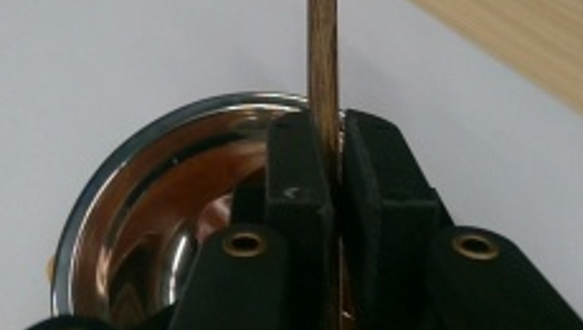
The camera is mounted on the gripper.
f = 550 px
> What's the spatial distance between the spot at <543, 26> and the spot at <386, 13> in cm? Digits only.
10.3
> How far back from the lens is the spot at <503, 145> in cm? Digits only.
27.4
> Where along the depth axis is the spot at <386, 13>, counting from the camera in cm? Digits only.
31.7
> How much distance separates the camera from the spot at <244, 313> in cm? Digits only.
6.1
